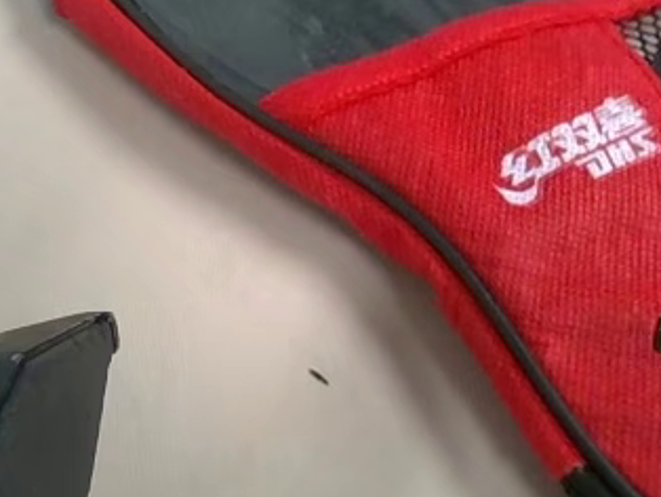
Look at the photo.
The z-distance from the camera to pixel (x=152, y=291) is 16 centimeters.
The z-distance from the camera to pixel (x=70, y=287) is 16 centimeters.
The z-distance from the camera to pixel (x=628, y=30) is 21 centimeters.
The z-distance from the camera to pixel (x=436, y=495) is 15 centimeters.
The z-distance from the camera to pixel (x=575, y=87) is 18 centimeters.
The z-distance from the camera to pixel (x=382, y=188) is 17 centimeters.
